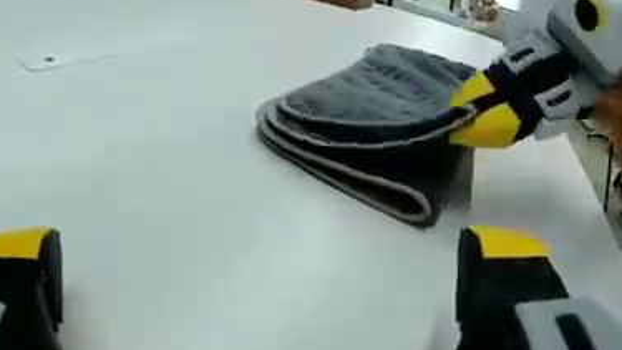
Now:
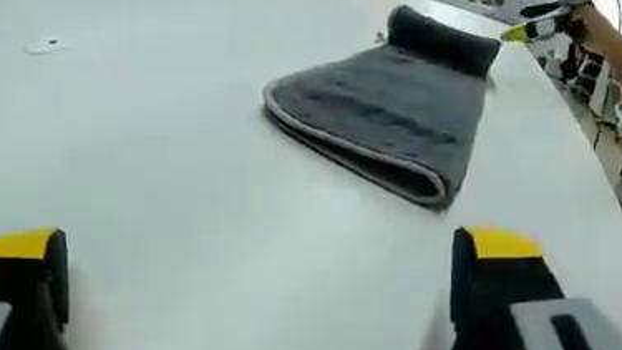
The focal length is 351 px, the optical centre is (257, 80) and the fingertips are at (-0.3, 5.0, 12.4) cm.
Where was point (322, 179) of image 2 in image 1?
[313, 198]
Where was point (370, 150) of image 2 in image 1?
[358, 169]
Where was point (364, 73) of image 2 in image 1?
[355, 93]
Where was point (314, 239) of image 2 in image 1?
[304, 255]
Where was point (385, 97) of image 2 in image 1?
[375, 116]
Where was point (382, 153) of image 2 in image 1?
[369, 173]
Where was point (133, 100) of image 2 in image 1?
[130, 118]
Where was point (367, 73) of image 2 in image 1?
[358, 93]
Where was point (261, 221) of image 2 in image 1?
[254, 237]
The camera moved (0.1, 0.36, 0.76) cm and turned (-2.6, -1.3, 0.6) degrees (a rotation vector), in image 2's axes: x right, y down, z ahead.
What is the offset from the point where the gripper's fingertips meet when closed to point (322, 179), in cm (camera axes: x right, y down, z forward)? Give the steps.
In image 1: (313, 198)
Lens distortion: small
With the camera's turn undone = (313, 198) rotated by (2.6, 1.3, -0.6) degrees = (321, 180)
Disparity in x = 321 − 322 = -1 px, too small to triangulate
Depth ≈ 20.0 cm
Right of the camera ≈ 3.9 cm
Down from the camera ≈ 5.9 cm
Offset = (right, down, depth) − fingertips = (3.9, 5.9, 20.0) − (-0.3, 5.0, 12.4) = (4.2, 0.9, 7.6) cm
Between the fingers? no
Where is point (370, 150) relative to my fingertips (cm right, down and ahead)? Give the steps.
In image 1: (358, 169)
Lens distortion: small
With the camera's turn undone = (358, 169) rotated by (2.6, 1.3, -0.6) degrees = (366, 152)
Disparity in x = 366 − 370 = -4 px, too small to triangulate
Depth ≈ 21.0 cm
Right of the camera ≈ 7.1 cm
Down from the camera ≈ 4.4 cm
Offset = (right, down, depth) − fingertips = (7.1, 4.4, 21.0) − (-0.3, 5.0, 12.4) = (7.4, -0.6, 8.6) cm
Between the fingers? no
